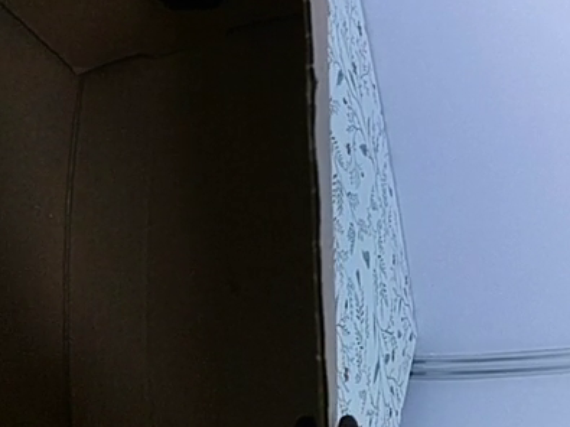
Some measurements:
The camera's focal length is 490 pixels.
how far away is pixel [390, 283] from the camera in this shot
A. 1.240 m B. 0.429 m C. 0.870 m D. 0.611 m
D.
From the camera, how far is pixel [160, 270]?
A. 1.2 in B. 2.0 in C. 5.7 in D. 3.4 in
C.
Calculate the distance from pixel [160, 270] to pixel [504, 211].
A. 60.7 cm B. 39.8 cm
A.
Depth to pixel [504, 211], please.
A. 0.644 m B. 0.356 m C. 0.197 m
A.
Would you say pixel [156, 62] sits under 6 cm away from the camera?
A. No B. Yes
A.
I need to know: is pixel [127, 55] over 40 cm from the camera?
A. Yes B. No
B.
